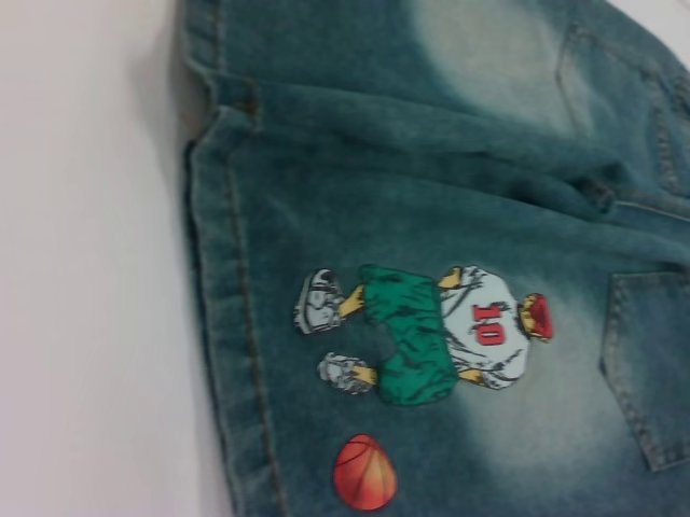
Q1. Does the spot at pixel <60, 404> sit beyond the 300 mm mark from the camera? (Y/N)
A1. N

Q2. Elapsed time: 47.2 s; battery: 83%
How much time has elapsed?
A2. 47.2 s have elapsed.

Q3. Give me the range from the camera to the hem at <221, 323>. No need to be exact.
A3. ~229 mm

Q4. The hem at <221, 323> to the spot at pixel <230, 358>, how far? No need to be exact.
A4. ~12 mm

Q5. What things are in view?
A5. Blue denim shorts with a printed cartoon figure and basketball, lying on a white surface.

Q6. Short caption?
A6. Denim shorts with a sporty print

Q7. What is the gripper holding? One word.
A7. Nothing

